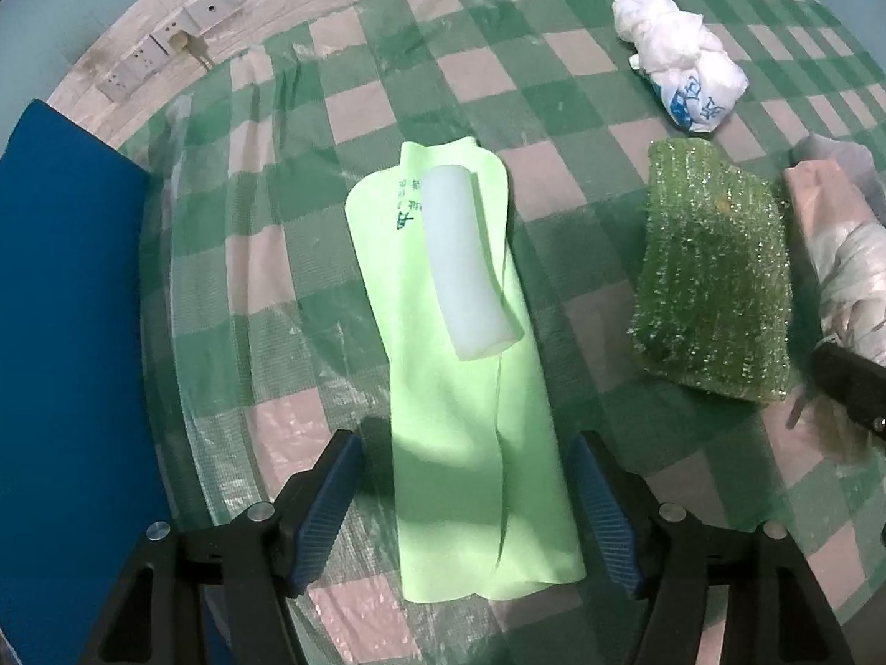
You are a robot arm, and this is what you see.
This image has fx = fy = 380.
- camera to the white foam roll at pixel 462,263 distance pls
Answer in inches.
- 5 inches.
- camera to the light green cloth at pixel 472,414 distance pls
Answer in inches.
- 5 inches.
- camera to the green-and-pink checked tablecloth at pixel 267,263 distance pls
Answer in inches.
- 5 inches.
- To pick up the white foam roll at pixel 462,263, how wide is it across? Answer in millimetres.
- 21 millimetres.
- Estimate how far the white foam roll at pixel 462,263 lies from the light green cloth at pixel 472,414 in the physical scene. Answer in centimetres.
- 5 centimetres.
